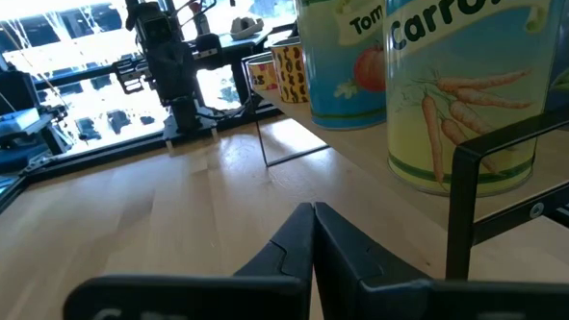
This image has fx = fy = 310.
- What depth does the camera see the spot at (x=78, y=50) at? (Unit: millimeters) Roughly is fine.
= 2794
- Depth to the spot at (x=276, y=104), please. (Unit: millimeters) Roughly is fine.
= 352
- what is distance between the spot at (x=506, y=71) and the spot at (x=370, y=10)
(Unit: millimeters) Roughly is fine.
= 107
